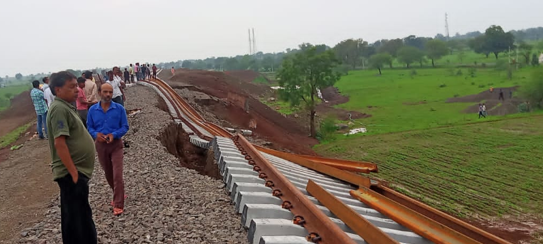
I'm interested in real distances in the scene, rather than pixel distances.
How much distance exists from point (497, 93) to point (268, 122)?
2819 cm

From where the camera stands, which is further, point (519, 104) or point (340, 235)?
point (519, 104)

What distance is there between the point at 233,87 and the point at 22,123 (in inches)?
872

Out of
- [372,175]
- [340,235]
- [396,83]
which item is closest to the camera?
[340,235]

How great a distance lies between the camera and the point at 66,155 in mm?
3474

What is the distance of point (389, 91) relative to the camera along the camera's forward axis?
59.1 metres

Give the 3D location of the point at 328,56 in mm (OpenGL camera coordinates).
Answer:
(3786, 4399, -31744)

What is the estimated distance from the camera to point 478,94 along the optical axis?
161 ft

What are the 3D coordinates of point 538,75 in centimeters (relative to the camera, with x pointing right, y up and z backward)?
(1979, 340, -3619)

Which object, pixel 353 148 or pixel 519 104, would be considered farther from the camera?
pixel 519 104

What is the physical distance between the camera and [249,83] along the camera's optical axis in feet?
207

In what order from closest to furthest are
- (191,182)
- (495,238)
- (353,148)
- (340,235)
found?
1. (340,235)
2. (495,238)
3. (191,182)
4. (353,148)

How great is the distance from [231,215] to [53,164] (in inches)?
70.5

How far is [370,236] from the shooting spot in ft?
11.5

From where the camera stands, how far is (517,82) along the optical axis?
55.3 m

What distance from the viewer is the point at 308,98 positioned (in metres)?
33.2

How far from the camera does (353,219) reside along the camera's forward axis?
3.82 metres

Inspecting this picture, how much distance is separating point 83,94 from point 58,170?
6892mm

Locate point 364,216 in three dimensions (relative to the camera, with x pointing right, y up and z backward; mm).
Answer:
(903, -931, -4539)

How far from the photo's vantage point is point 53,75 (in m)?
3.74

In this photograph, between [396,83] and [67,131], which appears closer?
[67,131]

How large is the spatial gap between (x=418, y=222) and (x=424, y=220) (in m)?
0.07

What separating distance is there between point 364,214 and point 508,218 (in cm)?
973
